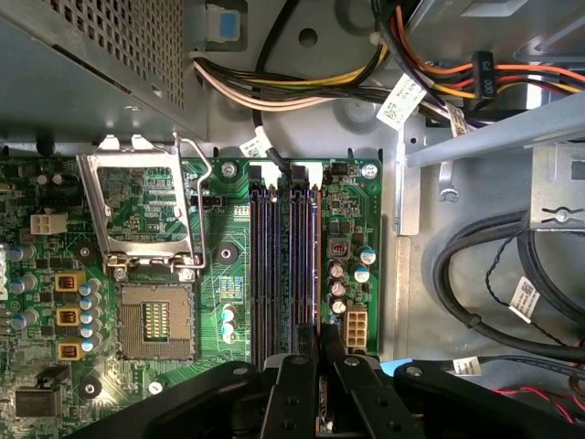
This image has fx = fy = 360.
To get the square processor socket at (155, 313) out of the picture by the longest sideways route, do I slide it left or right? Right.
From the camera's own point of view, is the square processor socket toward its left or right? Left.
